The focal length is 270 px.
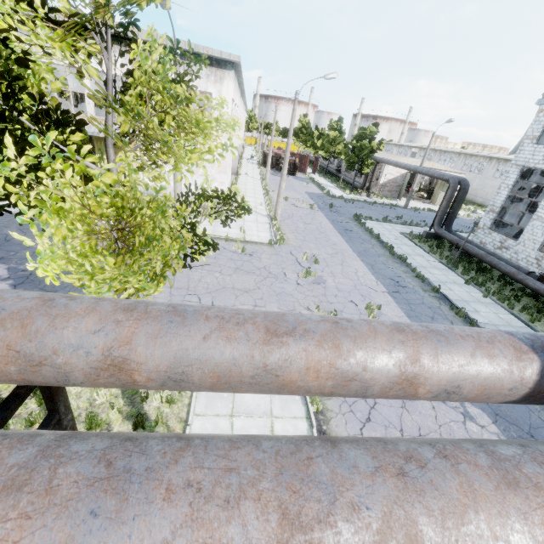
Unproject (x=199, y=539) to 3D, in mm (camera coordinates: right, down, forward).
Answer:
(-233, 858, 873)

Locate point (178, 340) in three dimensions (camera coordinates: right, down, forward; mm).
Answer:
(-571, 416, 1652)

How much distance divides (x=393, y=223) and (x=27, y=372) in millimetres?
29466

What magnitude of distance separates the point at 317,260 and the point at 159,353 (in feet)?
47.6

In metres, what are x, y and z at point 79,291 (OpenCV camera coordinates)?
(-7.34, 0.73, 10.37)

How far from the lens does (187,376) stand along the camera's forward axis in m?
1.66

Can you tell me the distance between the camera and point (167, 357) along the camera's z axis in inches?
64.0

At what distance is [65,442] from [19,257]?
14823 mm

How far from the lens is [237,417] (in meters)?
6.89

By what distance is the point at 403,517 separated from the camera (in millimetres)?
992

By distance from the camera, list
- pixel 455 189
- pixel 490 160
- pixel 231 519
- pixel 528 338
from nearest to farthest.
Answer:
1. pixel 231 519
2. pixel 528 338
3. pixel 455 189
4. pixel 490 160

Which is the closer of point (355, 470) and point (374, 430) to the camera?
point (355, 470)

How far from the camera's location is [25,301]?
165 centimetres

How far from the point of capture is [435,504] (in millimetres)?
1035

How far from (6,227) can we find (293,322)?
1860cm

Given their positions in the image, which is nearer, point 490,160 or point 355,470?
point 355,470

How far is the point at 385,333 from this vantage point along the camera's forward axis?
6.34 ft

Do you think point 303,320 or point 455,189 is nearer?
point 303,320

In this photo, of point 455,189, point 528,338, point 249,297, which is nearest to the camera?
point 528,338

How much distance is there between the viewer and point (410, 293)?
567 inches

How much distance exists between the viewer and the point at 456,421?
25.6 ft

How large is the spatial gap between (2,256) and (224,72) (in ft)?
53.3

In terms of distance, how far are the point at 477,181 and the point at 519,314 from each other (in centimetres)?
4732
